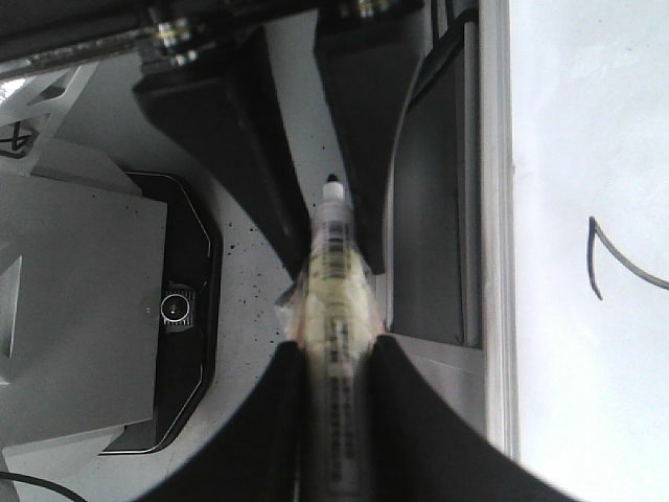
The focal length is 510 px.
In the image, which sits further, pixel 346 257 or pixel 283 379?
pixel 346 257

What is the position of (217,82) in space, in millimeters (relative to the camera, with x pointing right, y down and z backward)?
(-24, -31, -101)

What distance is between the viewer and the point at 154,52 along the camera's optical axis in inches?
4.07

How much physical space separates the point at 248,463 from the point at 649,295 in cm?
25.0

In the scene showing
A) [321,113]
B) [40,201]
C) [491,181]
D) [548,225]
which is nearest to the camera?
[548,225]

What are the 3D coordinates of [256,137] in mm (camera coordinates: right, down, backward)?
(-18, -23, -114)

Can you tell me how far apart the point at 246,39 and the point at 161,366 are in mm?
900

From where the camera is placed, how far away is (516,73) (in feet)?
1.061

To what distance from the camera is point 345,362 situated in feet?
0.340

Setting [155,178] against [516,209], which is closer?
[516,209]

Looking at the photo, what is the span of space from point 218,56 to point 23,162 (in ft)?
1.682

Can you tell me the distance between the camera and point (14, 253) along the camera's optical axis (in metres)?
0.456

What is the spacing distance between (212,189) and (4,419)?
693 mm

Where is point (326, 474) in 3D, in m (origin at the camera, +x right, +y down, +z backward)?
(-0.002, 0.039, -0.086)

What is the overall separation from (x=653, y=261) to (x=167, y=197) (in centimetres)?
88.1

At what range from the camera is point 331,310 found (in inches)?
4.53

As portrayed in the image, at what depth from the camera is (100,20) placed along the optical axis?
10.8 cm

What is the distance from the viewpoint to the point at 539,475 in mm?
288

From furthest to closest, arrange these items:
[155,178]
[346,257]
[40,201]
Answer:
[155,178] > [40,201] > [346,257]

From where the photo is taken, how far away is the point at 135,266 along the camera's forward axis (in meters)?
0.799

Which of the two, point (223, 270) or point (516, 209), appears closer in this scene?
point (516, 209)

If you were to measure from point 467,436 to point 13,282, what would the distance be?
21.92 inches

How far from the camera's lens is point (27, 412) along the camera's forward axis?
54.6 cm
